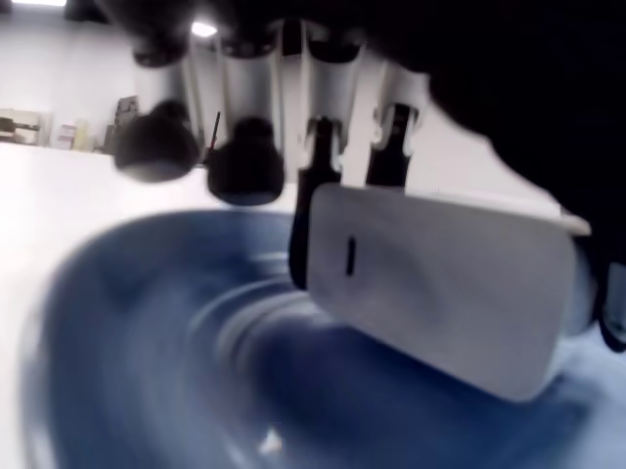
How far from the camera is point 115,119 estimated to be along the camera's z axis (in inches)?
167.82

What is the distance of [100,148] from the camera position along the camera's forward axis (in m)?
4.433

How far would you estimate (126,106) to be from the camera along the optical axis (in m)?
4.191
